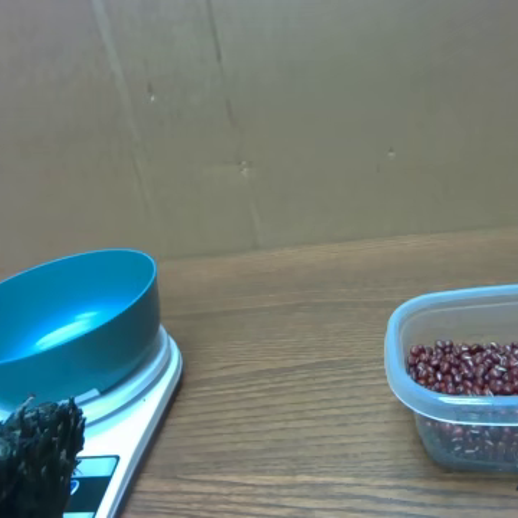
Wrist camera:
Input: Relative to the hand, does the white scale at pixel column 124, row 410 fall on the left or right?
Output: left
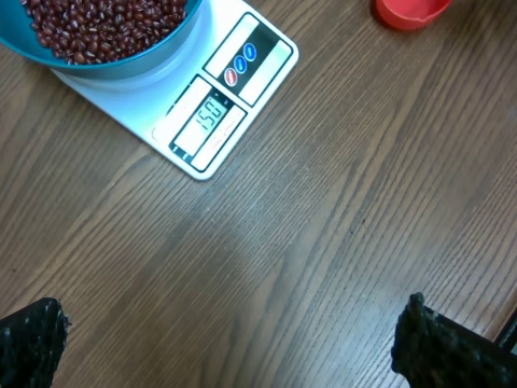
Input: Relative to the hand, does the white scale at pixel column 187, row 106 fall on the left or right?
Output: left
